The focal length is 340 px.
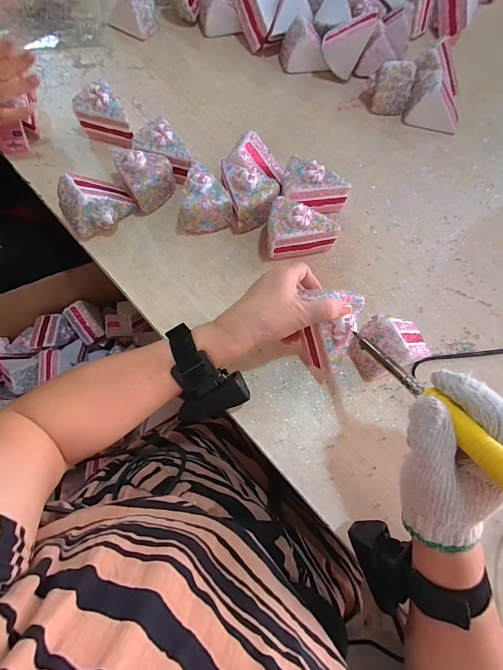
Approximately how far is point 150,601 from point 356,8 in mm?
813

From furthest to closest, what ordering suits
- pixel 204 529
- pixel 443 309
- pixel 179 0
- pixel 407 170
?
pixel 179 0 > pixel 407 170 > pixel 443 309 > pixel 204 529

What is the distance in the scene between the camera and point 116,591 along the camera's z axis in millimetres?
172

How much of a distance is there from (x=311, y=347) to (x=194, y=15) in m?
0.656

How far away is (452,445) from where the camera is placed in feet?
0.724

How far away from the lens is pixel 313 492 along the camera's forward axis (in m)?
0.350

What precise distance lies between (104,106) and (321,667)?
642mm

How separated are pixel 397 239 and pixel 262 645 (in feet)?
1.512

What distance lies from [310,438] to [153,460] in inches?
7.77

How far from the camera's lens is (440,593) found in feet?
0.834

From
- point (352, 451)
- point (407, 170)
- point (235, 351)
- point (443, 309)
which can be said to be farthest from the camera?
point (407, 170)

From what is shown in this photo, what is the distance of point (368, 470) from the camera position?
1.180 feet

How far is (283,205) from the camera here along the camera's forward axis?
0.416m

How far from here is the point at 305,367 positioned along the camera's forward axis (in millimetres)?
399

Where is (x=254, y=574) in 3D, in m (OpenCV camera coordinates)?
(0.002, 0.176, 0.247)

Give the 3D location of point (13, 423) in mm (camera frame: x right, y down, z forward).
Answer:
(-179, 67, 252)

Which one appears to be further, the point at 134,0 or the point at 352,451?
the point at 134,0

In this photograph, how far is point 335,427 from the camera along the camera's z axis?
1.236 feet

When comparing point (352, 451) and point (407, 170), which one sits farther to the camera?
point (407, 170)

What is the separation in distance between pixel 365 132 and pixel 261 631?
634 mm

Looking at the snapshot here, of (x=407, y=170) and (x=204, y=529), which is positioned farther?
(x=407, y=170)

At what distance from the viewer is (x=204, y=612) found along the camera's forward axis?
195 millimetres

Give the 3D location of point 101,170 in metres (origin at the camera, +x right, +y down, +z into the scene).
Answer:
(-0.221, -0.243, 0.494)
